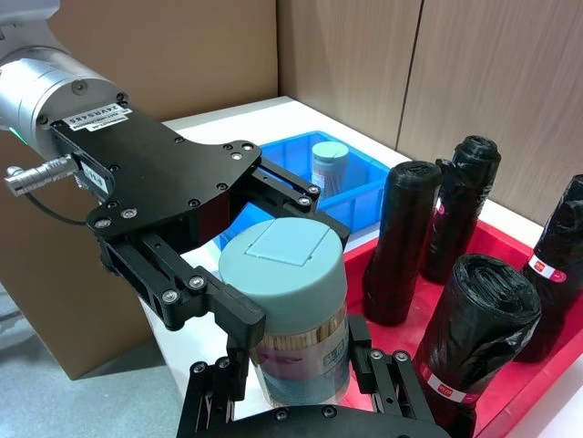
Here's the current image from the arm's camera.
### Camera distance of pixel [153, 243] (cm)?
13.7 cm.

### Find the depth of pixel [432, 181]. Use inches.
10.5 in.

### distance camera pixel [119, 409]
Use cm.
92.0 cm.

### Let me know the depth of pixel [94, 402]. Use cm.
93.5 cm.

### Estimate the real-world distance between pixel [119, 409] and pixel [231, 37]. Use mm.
954 mm.

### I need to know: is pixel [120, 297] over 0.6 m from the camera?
Yep.

